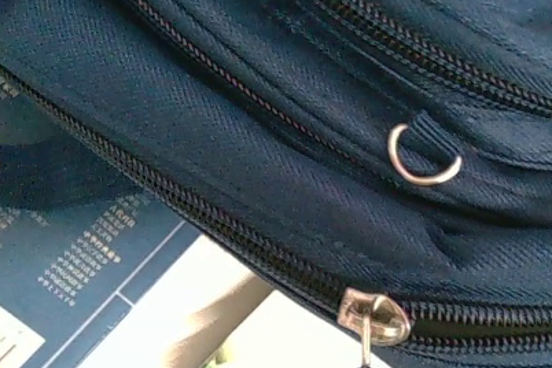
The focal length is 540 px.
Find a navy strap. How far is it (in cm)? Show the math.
Location: (48, 173)
Endpoints: (22, 208), (29, 144)
Size in pixels = √((29 - 22)² + (208 - 144)²) = 64 px
Real size ≈ 2.3 cm
Depth = focal length · real size / size in pixels = 540 · 2.3 / 64 = 19.4 cm
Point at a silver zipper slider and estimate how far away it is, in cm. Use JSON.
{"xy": [363, 309], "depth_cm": 9.3}
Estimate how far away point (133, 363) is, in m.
0.214
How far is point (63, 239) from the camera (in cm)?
20.0
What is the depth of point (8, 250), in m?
0.191
